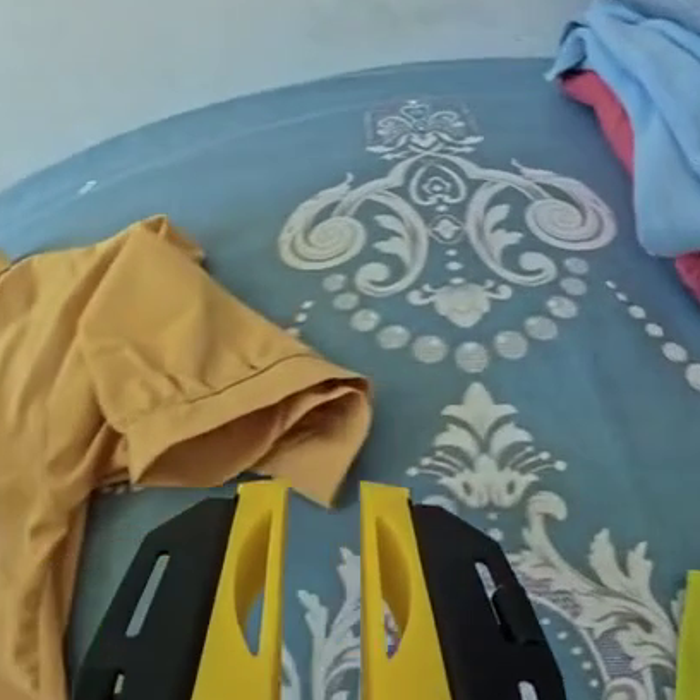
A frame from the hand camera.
What distance is the spot at x=337, y=193 from the camera at (cm)? Reply in plain English.
Depth: 44.3 cm.

Tell me whether the spot at x=467, y=314 is closer to the camera than the spot at x=443, y=184. Return a boolean.
True

please estimate depth for the spot at x=458, y=438
(in cm) Reply in plain English.
26.8 cm.

Report the point-to-point distance between the spot at x=337, y=193 and the spot at x=369, y=210. (in cm) Reply in plain English.
Estimated: 4.5 cm.

Give me the range from the camera to the spot at x=556, y=632. (in cm) Reply in plain English.
Somewhere near 19.0 cm.

